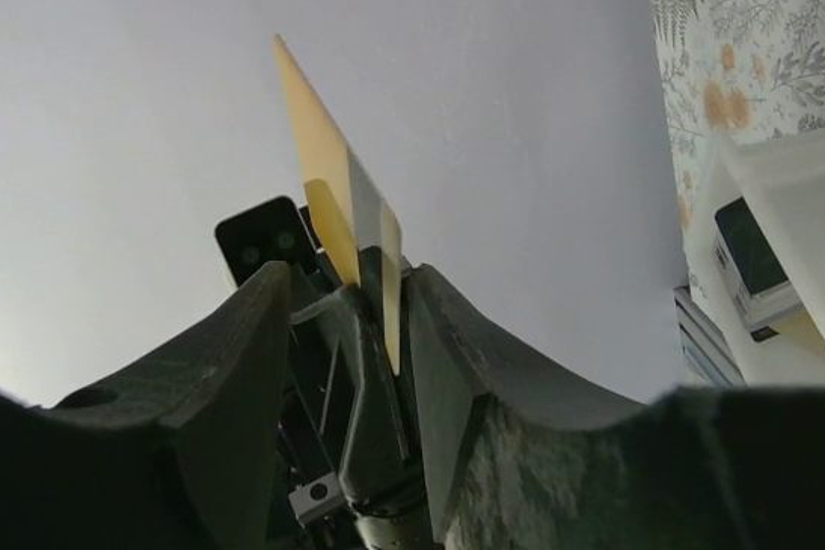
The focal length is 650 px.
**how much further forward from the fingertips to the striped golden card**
~1.0 cm.

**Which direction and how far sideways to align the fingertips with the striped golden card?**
Right by 0.1 cm.

